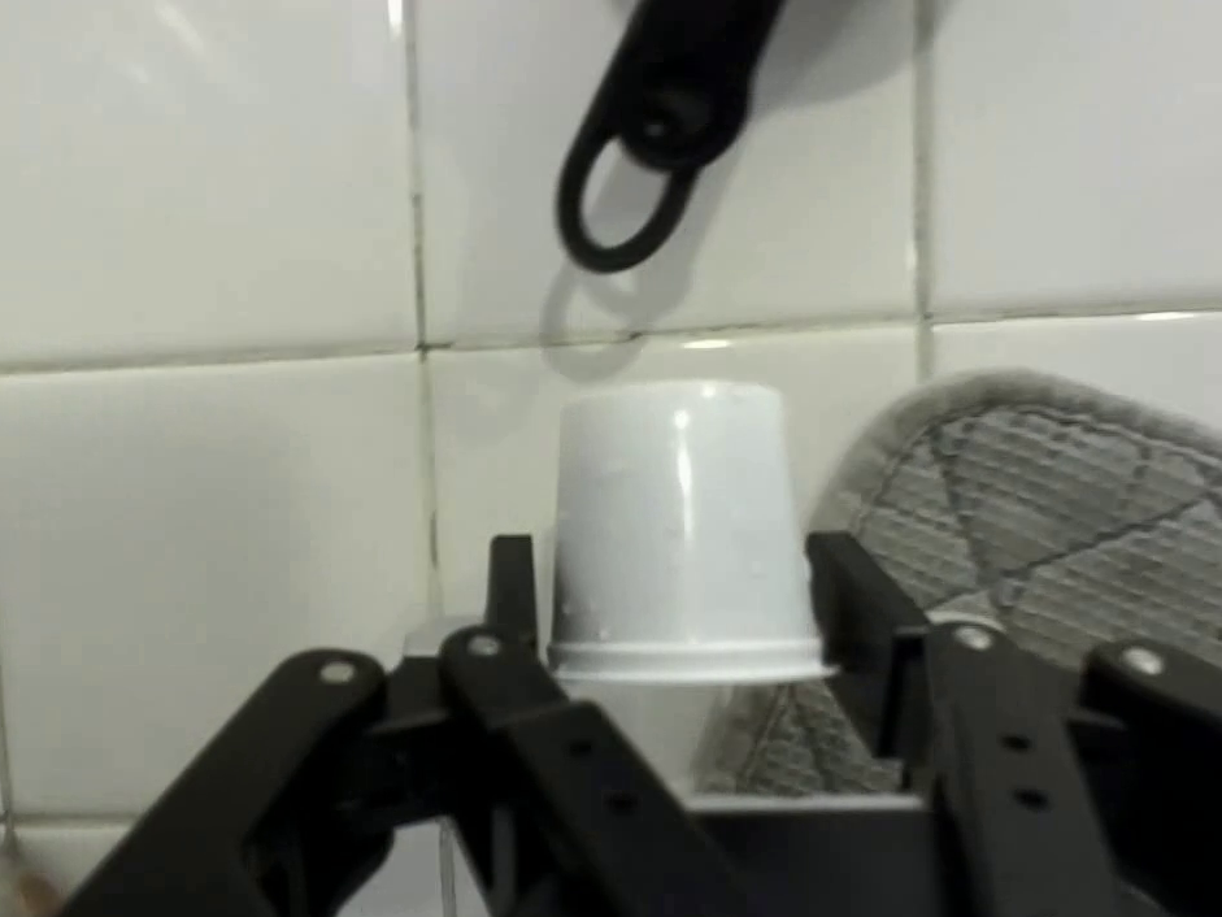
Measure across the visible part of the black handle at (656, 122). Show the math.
Actual size ≈ 2.5 cm
Edges: (595, 93), (722, 153)
Size in the image = √((722 - 595)² + (153 - 93)²) = 140 px
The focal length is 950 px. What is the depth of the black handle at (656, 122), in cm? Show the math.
Depth = focal length × actual size / size in the image = 950 × 2.5 / 140 = 17.0 cm
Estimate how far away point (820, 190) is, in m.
0.21
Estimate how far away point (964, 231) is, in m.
0.21
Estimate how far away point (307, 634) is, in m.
0.23
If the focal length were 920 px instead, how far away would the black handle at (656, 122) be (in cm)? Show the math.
Depth = focal length × actual size / size in the image = 920 × 2.5 / 140 = 16.4 cm
